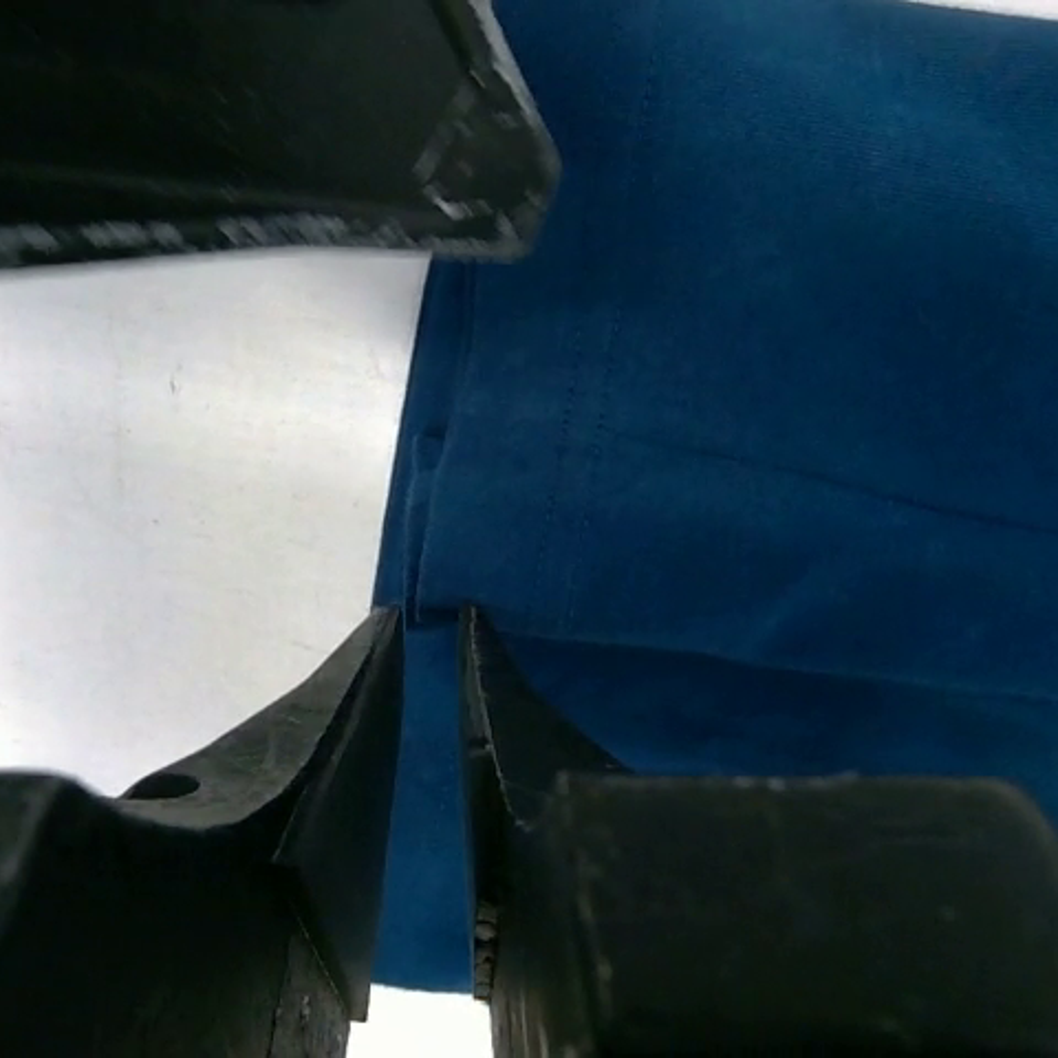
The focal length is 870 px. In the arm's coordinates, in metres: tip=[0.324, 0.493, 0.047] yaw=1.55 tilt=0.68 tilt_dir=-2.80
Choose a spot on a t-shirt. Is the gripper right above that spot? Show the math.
T-shirt: pixel (794, 331)
Going straight down, the gripper lands at: (445, 613)
Offset right in the image: about 0.057 m
Offset up in the image: about 0.050 m
Image right, in the arm's axes = (cos(yaw), sin(yaw)) = (cos(1.55), sin(1.55)) = (0.021, 1.000)
Image up, in the arm's axes = (-sin(yaw), cos(yaw)) = (-1.000, 0.021)
Move = offset right * image right + offset up * image up = 0.057 * (0.021, 1.000) + 0.050 * (-1.000, 0.021) = (-0.049, 0.058) m
New position = tip + move = (0.324, 0.493) + (-0.049, 0.058) = (0.275, 0.551) m
Length of the move = sqrt((-0.049)^2 + 0.058^2) = 0.076 m
Lined up (within 0.02 m)? 0.076 >= 0.02, so no
